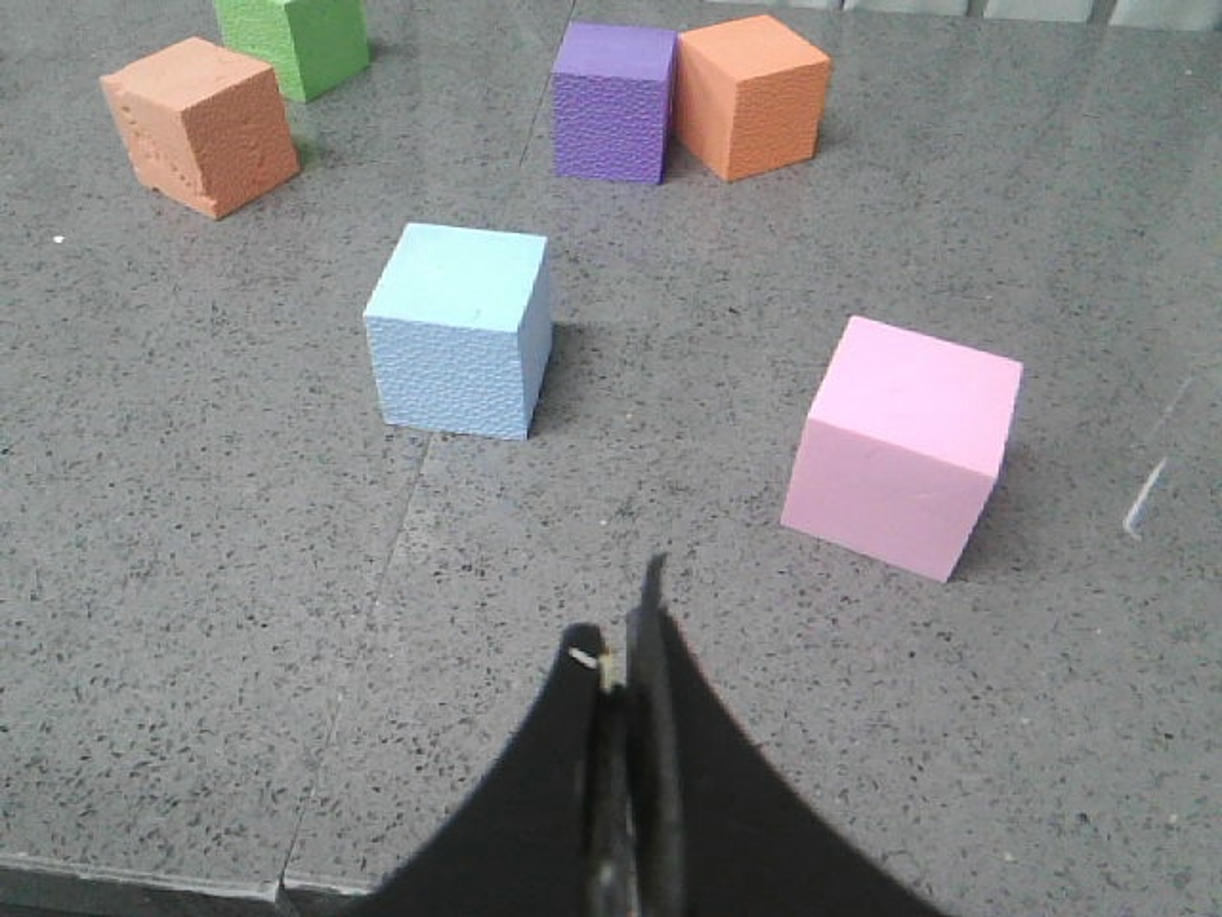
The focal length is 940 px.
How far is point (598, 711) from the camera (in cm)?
9.0
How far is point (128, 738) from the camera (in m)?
0.30
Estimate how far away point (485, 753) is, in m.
0.29
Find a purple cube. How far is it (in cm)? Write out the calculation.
Position in the image: (613, 71)
Edge pixels: (554, 97), (668, 107)
Apparent size = sqrt((668 - 554)^2 + (107 - 97)^2) = 114 px
Physical size: about 6.0 cm
Distance = focal length * physical size / apparent size = 940 * 6.0 / 114 = 49.5 cm
